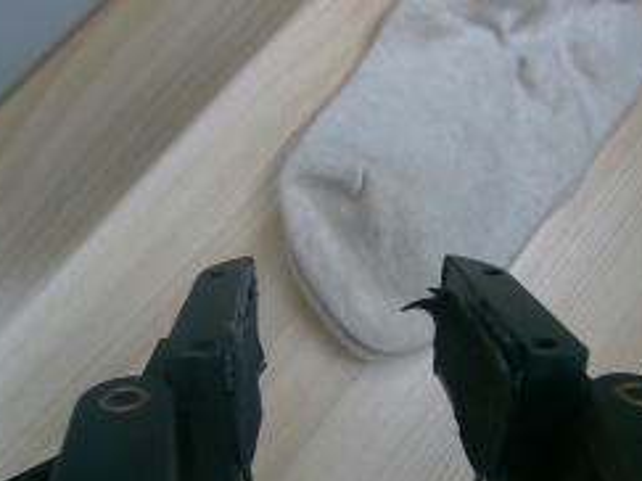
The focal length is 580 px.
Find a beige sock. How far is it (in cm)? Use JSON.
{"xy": [479, 109], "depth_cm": 20.0}
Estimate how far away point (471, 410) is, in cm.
9.6
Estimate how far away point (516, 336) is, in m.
0.08
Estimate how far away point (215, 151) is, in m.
0.18
